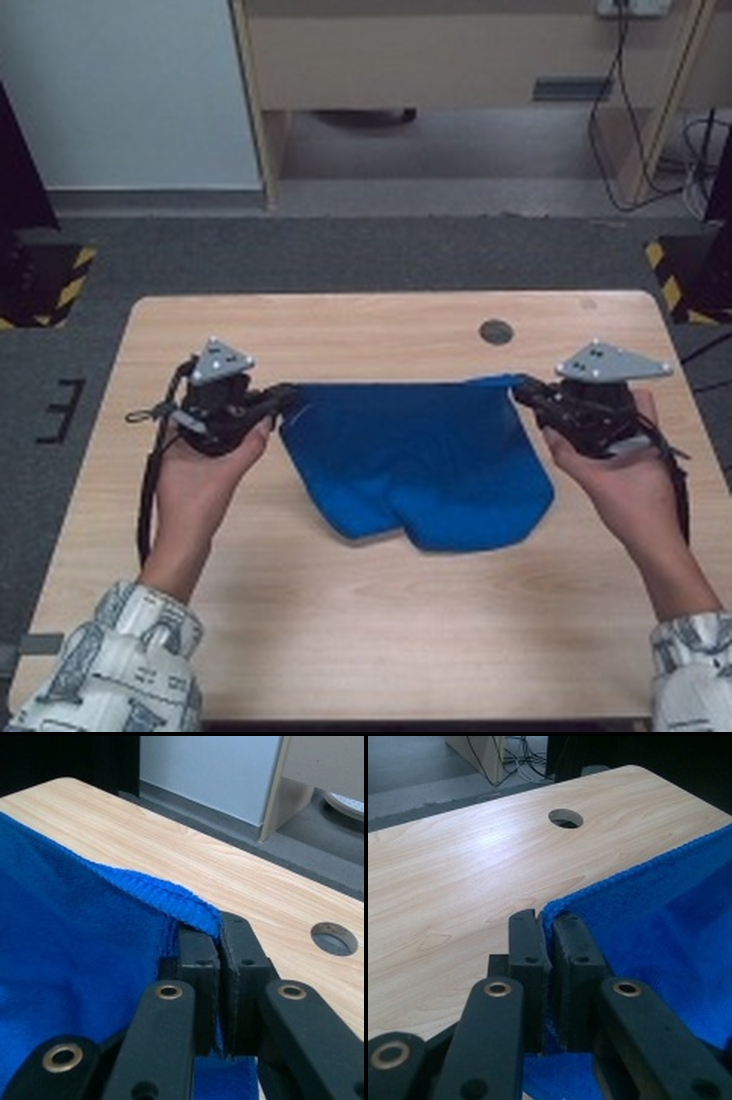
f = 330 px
1. From where the camera is, is point (393, 959) the more distant one compared to point (538, 985)? True or false?
True.
2. Is the camera closer to point (537, 853) than to point (620, 1076)? True or false?
False.
3. I'd like to know the distance between point (620, 1076) and point (591, 794). Use a full sentence.
As the crow flies, point (620, 1076) to point (591, 794) is 51.3 cm.
4. Guess how far point (526, 982) is from the lens. Use a full sentence.
The z-distance from the camera to point (526, 982) is 7.4 cm.
